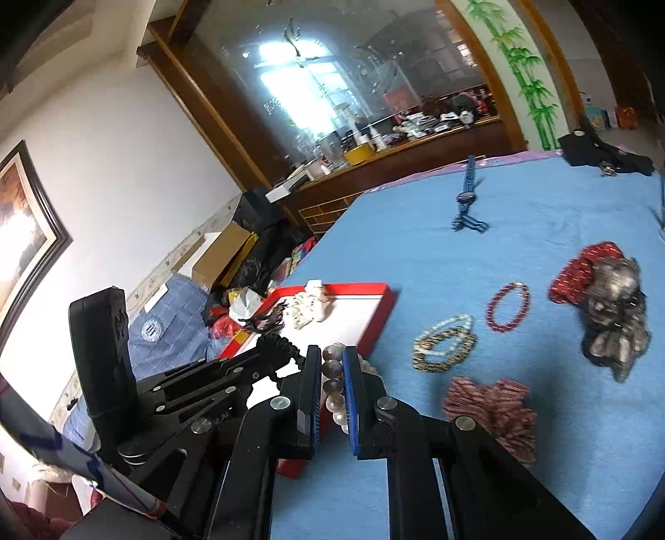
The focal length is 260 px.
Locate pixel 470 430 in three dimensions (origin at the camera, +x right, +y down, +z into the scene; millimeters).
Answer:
(44, 45, 61)

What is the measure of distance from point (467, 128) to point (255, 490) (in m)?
0.865

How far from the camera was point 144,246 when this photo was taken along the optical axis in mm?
1299

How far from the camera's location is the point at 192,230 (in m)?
1.519

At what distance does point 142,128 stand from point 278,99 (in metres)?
0.996

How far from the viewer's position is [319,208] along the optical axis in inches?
47.72

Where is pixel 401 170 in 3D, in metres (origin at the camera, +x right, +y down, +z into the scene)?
(0.259, -0.410, 0.806)

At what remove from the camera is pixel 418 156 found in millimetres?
735

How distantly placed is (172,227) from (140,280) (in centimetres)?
40.3

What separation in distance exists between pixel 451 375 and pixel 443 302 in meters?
0.103

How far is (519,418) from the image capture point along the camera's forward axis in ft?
0.404

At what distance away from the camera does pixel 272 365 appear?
0.181m

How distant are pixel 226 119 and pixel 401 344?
1481 millimetres

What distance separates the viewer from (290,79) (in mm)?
910

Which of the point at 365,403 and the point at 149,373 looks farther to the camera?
the point at 149,373

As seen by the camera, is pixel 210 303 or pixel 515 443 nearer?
pixel 515 443

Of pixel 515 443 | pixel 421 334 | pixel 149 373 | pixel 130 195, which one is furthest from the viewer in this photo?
pixel 130 195

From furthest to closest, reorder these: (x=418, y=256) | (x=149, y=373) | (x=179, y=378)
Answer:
(x=149, y=373), (x=418, y=256), (x=179, y=378)

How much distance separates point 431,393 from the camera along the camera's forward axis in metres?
0.212

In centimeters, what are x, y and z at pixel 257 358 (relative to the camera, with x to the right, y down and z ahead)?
(-5.2, 5.3, 17.9)

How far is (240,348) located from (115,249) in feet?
4.597

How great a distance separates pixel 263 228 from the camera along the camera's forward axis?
138.9cm

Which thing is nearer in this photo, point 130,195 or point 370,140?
point 370,140
